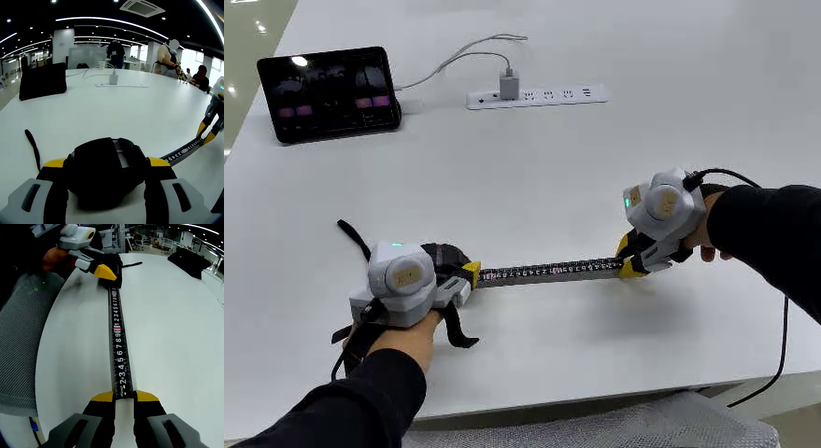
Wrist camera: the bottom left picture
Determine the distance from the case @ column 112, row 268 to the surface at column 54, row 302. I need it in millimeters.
197
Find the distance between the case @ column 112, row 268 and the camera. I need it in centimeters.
19.6
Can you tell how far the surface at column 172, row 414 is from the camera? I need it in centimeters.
4.4
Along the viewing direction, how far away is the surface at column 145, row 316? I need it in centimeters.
17.8
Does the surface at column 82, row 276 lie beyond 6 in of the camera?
yep
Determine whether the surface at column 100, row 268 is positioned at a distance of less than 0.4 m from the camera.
yep
